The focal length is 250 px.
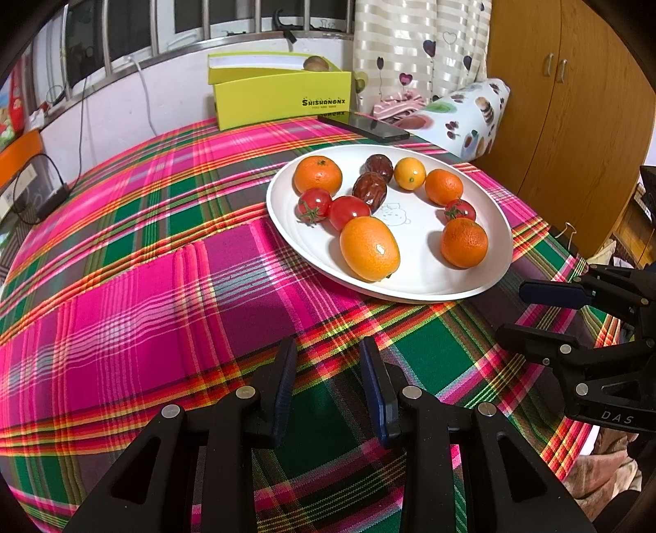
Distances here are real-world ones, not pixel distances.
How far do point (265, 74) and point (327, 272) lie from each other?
42.7 cm

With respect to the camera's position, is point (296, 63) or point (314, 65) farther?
point (296, 63)

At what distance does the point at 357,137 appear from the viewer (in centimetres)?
33.3

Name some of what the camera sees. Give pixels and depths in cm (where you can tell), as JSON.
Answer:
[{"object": "small yellow citrus", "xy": [408, 173], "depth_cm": 20.3}, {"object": "black phone", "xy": [364, 126], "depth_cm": 34.9}, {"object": "brown fruit", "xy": [315, 63], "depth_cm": 37.4}, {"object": "white plate", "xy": [410, 292]}, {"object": "yellow-green box", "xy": [283, 96], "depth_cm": 37.5}, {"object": "wooden cupboard", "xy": [574, 82]}]

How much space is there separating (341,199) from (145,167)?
345mm

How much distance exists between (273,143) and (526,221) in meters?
0.340

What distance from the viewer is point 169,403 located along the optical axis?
103mm

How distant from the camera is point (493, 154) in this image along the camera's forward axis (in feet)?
2.449

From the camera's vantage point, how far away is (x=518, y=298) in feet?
0.492

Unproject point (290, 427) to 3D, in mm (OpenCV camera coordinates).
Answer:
(-17, 69, 102)

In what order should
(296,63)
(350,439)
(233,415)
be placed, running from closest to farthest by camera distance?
1. (233,415)
2. (350,439)
3. (296,63)

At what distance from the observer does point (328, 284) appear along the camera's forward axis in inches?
6.12

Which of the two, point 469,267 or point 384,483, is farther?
point 469,267

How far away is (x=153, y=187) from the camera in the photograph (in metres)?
0.245

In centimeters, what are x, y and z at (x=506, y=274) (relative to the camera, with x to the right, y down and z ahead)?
(14.3, -0.4, 16.5)

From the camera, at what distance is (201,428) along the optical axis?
61 millimetres

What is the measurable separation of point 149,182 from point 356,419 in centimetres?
35.0

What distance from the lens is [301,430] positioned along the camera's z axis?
0.101 meters
